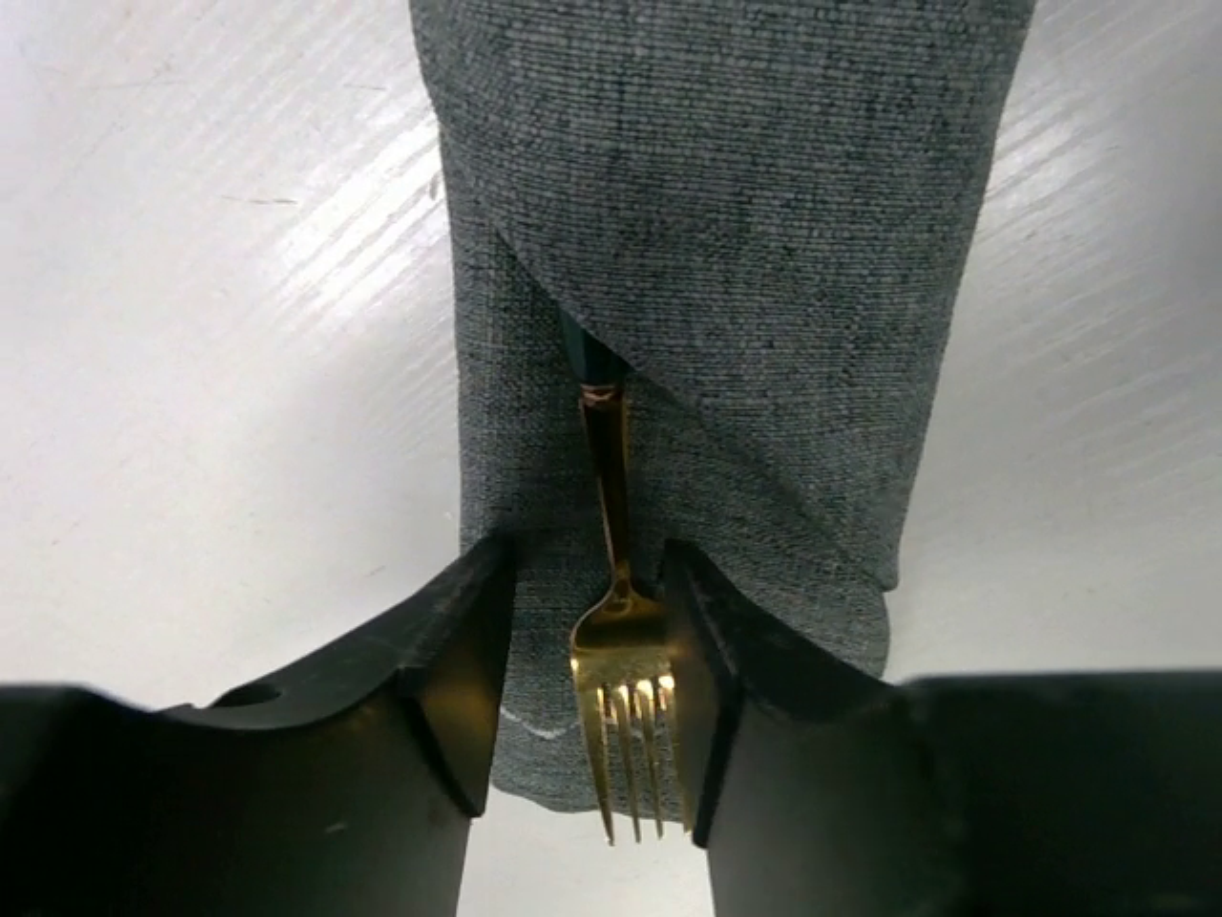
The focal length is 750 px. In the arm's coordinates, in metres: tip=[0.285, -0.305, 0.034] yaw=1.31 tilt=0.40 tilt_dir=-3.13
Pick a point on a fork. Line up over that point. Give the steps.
Fork: at (617, 644)
Spot straight below the gripper: (587, 550)
Gap right in the image ≈ 0.007 m
Gap up in the image ≈ -0.021 m
Image right, in the arm's axes = (cos(yaw), sin(yaw)) = (cos(1.31), sin(1.31)) = (0.258, 0.966)
Image up, in the arm's axes = (-sin(yaw), cos(yaw)) = (-0.966, 0.258)
Move = gap right * image right + gap up * image up = 0.007 * (0.258, 0.966) + (-0.021) * (-0.966, 0.258) = (0.022, 0.001) m
Goal = tip + move = (0.285, -0.305) + (0.022, 0.001) = (0.307, -0.304) m
Distance to move = sqrt(0.022^2 + 0.001^2) = 0.022 m
Already lined up (within 0.02 m)? 0.022 >= 0.02, so no
